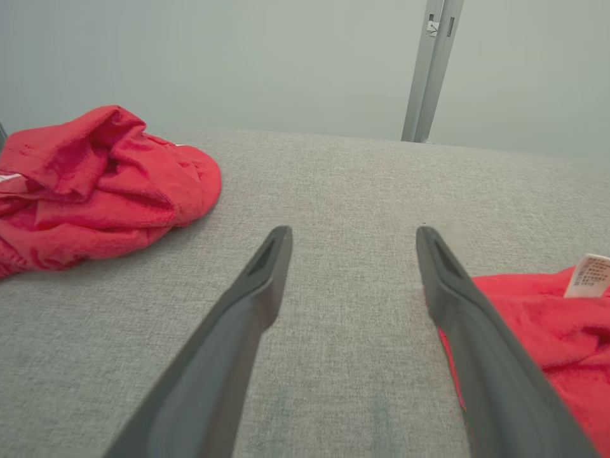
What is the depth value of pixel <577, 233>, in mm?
Its depth is about 240 mm.
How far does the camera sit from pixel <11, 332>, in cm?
It's about 18.9 cm away.
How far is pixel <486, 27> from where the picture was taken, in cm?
Around 56.1 cm.
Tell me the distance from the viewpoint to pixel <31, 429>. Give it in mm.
I'd say 153 mm.
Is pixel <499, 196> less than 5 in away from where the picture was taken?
Nope.
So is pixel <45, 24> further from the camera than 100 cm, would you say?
Nope.
